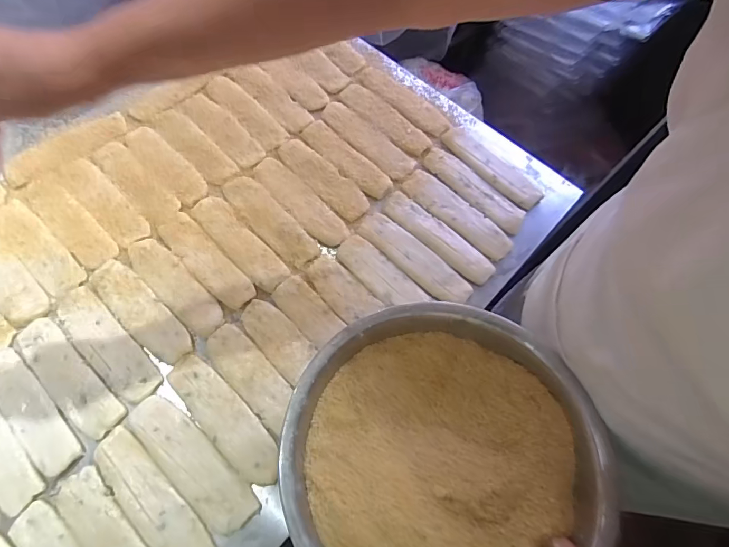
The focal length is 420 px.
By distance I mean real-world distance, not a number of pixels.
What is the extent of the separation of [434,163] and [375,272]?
0.233m

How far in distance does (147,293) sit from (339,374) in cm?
30.1

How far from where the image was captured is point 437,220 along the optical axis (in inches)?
26.63

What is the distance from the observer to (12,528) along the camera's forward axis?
1.507 feet

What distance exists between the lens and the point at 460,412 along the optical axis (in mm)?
507

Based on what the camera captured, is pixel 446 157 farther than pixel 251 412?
Yes

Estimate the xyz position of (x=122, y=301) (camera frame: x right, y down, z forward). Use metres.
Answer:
(-0.340, 0.039, 0.576)

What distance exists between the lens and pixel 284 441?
0.446m

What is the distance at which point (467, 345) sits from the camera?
53.4 centimetres

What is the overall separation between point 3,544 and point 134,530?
143 millimetres

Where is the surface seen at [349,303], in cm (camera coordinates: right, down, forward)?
(-2.3, 4.4, 60.9)

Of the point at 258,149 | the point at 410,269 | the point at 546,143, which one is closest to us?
the point at 410,269

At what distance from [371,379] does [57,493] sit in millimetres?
390

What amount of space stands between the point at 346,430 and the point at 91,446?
1.043ft

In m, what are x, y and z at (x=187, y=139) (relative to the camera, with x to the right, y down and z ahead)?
(-0.303, -0.230, 0.701)

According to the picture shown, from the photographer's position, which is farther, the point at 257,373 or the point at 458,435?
the point at 257,373

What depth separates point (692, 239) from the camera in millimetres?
242

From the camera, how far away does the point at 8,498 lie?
0.471m

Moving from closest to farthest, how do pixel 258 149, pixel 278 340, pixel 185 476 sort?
1. pixel 185 476
2. pixel 278 340
3. pixel 258 149

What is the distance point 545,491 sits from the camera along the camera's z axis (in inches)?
17.75

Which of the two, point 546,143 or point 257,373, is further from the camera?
point 546,143

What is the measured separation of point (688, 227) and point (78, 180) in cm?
76.7

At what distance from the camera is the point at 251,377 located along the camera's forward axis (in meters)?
0.545
